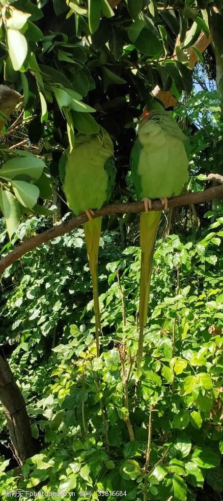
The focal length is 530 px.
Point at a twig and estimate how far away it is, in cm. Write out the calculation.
Position in the image: (125, 386)
Endpoints: (122, 342), (131, 441)
Span in the image = sqrt((131 - 122)^2 + (441 - 342)^2) = 99 px
Physical span ≈ 21.4 cm
Depth = focal length * physical span / span in the image = 530 * 21.4 / 99 = 114.6 cm
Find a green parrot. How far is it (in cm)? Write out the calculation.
Position in the image: (155, 183)
Endpoints: (138, 370), (163, 112)
Span in the image = sqrt((163 - 138)^2 + (370 - 112)^2) = 259 px
Physical span ≈ 52.7 cm
Depth = focal length * physical span / span in the image = 530 * 52.7 / 259 = 107.8 cm
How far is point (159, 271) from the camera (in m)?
1.568
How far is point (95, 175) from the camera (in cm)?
106.1
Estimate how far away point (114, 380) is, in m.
1.185
